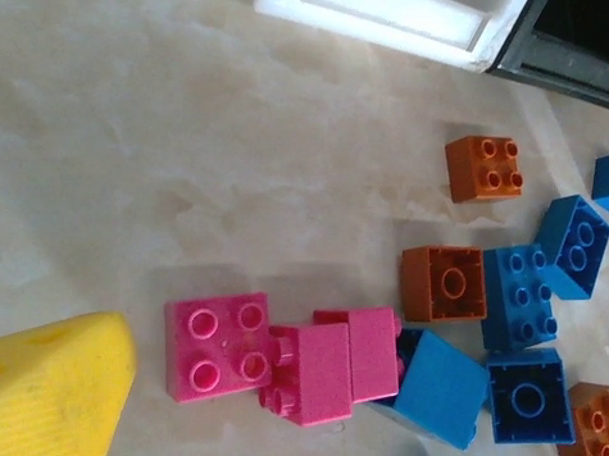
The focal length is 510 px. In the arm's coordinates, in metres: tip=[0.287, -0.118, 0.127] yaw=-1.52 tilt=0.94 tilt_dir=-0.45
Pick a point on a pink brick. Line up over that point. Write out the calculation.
Pink brick: pixel (218, 342)
Spot straight below the gripper: (229, 335)
Error right in the picture ≈ -0.003 m
Error up in the picture ≈ -0.003 m
Picture right, in the arm's axes = (cos(yaw), sin(yaw)) = (cos(-1.52), sin(-1.52)) = (0.051, -0.999)
Picture up, in the arm's axes = (-sin(yaw), cos(yaw)) = (0.999, 0.051)
Move = error right × picture right + error up × picture up = -0.003 × (0.051, -0.999) + (-0.003) × (0.999, 0.051) = (-0.003, 0.003) m
New position = tip + move = (0.287, -0.118) + (-0.003, 0.003) = (0.284, -0.115) m
Distance to move = √((-0.003)² + 0.003²) = 0.004 m
Lined up before moving (within 0.02 m)? 0.004 < 0.02, so yes
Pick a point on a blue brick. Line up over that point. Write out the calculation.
Blue brick: pixel (530, 404)
Spot straight below the gripper: (229, 335)
Error right in the picture ≈ 0.123 m
Error up in the picture ≈ -0.027 m
Picture right, in the arm's axes = (cos(yaw), sin(yaw)) = (cos(-1.52), sin(-1.52)) = (0.051, -0.999)
Picture up, in the arm's axes = (-sin(yaw), cos(yaw)) = (0.999, 0.051)
Move = error right × picture right + error up × picture up = 0.123 × (0.051, -0.999) + (-0.027) × (0.999, 0.051) = (-0.021, -0.124) m
New position = tip + move = (0.287, -0.118) + (-0.021, -0.124) = (0.266, -0.242) m
Distance to move = √((-0.021)² + (-0.124)²) = 0.126 m
Lined up before moving (within 0.02 m)? 0.126 ≥ 0.02, so no
